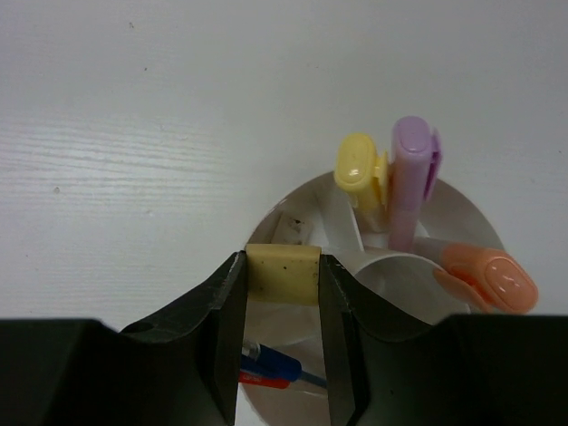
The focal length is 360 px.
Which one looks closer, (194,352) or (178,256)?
(194,352)

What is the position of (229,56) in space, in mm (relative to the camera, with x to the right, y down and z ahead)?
(-41, -117, 265)

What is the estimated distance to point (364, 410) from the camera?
2.62 inches

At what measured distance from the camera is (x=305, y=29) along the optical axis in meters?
0.272

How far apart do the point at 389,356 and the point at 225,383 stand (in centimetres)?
6.5

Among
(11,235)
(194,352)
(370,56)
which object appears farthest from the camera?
(370,56)

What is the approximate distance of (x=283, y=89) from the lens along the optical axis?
0.268 m

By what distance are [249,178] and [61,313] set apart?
16.2 centimetres

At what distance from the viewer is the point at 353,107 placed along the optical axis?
27.3cm

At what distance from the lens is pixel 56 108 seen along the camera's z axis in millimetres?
251

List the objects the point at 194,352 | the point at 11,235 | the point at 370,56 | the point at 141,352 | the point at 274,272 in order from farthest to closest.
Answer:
the point at 370,56, the point at 11,235, the point at 274,272, the point at 194,352, the point at 141,352

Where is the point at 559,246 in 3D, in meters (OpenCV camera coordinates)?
(0.222, 0.027, 0.285)

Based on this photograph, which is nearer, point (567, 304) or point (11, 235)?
point (11, 235)

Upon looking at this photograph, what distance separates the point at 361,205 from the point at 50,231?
219mm

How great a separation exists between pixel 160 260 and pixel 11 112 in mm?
148

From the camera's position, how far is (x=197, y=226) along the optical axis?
25.7cm

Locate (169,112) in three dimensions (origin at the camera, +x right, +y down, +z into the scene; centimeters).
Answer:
(-8.3, -7.3, 25.9)

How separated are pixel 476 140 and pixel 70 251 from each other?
31.6cm

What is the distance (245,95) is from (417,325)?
8.96 inches

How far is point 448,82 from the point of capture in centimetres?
28.2

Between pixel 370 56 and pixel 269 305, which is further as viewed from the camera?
pixel 370 56

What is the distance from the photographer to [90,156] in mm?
252

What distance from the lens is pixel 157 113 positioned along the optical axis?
10.15 inches
